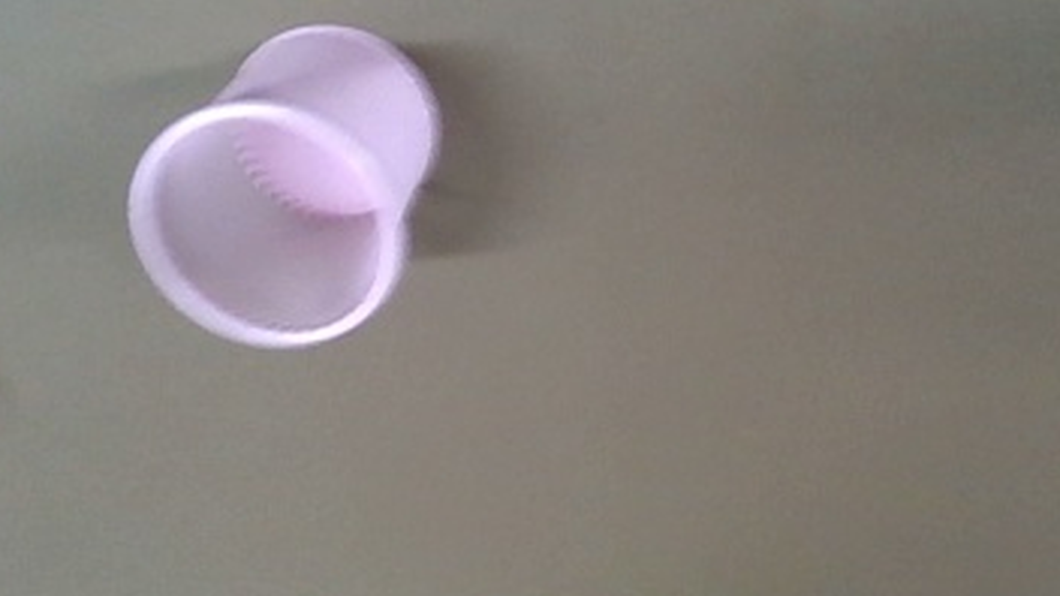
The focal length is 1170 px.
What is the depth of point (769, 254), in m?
0.499
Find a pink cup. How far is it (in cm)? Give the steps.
Location: (272, 194)
Edges: (176, 304), (427, 82)
Apparent span = sqrt((427 - 176)^2 + (304 - 82)^2) = 335 px
Physical span ≈ 12.9 cm
Depth = focal length * physical span / apparent span = 1170 * 12.9 / 335 = 45.1 cm
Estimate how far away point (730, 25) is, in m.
0.449
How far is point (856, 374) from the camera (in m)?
0.529
